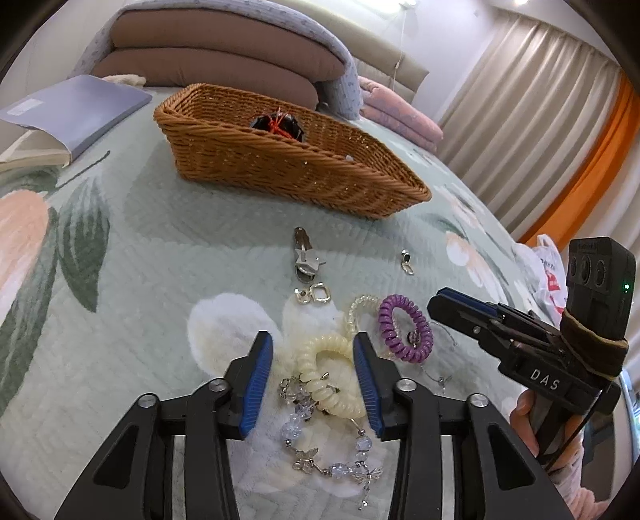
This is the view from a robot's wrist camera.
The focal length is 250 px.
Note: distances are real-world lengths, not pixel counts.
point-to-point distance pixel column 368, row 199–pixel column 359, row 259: 7 cm.
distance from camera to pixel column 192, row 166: 17 cm.
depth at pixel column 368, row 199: 24 cm.
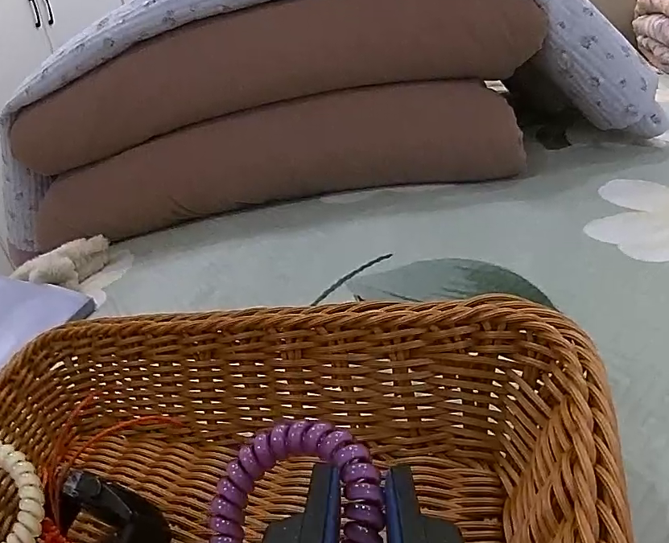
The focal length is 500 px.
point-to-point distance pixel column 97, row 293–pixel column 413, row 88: 37 cm.
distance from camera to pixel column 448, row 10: 42 cm.
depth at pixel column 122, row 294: 44 cm.
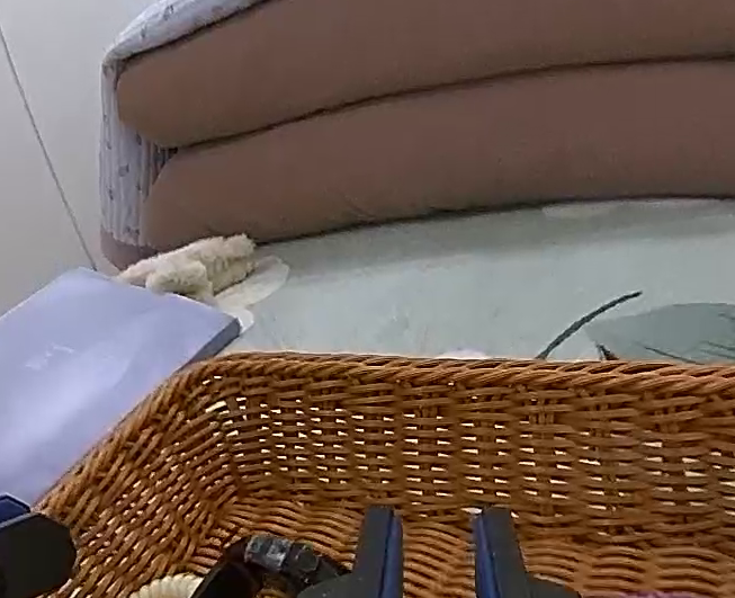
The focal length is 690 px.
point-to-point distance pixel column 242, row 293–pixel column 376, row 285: 13 cm.
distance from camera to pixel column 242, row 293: 56 cm.
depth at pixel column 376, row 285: 50 cm.
